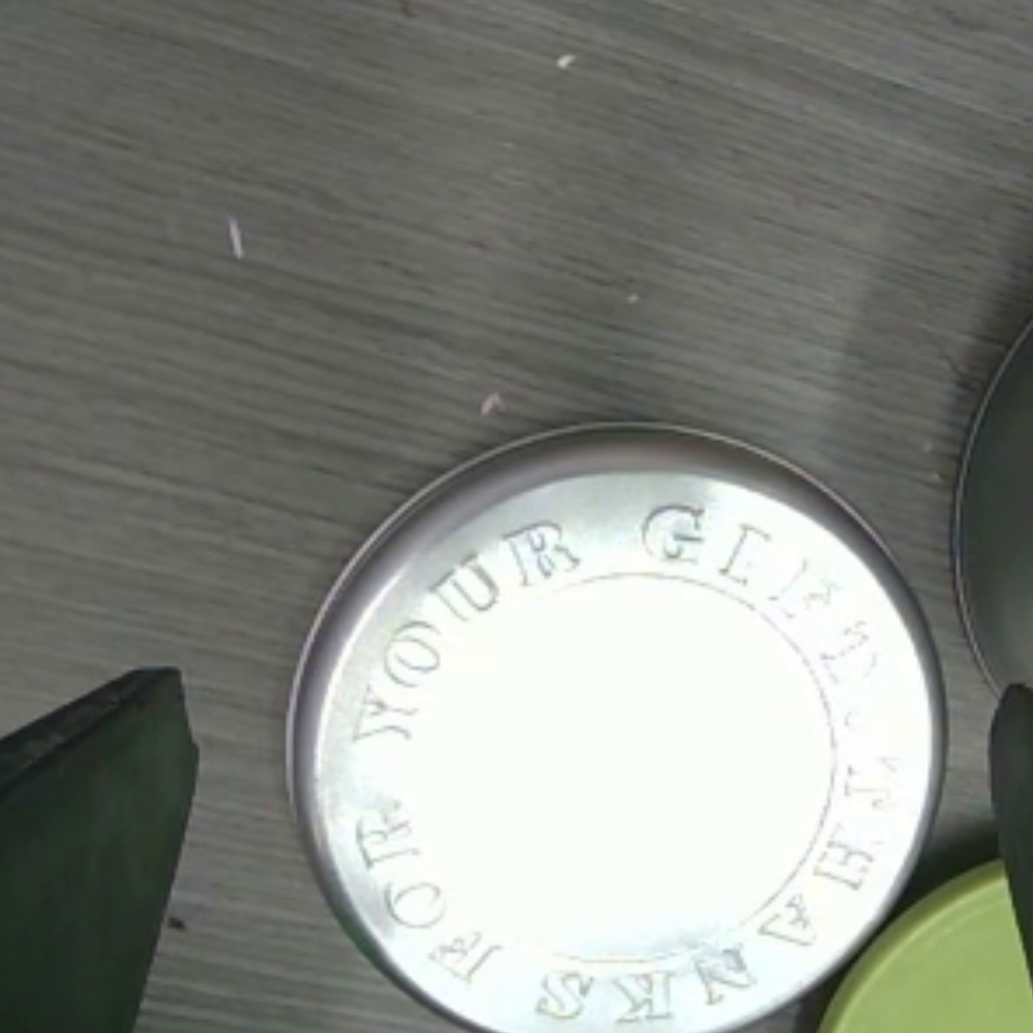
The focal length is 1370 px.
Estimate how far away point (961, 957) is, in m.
0.292
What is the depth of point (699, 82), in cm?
25.5
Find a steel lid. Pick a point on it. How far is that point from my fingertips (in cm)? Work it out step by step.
Where the fingertips would meet: pixel (587, 706), depth ≈ 14.9 cm
Steel lid: pixel (619, 699), depth ≈ 26.7 cm
Ahead = object depth - fingertip depth = 26.7 - 14.9 = 11.8 cm
Right of the fingertips ≈ 0.5 cm
Down from the fingertips ≈ 1.2 cm
Total distance = sqrt(ahead^2 + right^2 + down^2) = sqrt(11.8^2 + 0.5^2 + 1.2^2) = 11.9 cm
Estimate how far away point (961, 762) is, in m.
0.294
